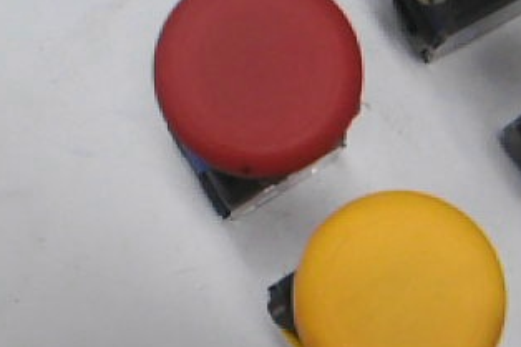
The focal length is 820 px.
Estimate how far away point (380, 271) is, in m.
0.14
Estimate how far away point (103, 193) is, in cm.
21.9
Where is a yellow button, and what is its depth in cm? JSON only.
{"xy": [400, 281], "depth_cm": 14.4}
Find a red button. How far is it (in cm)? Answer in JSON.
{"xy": [256, 55], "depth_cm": 15.0}
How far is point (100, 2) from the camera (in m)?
0.23
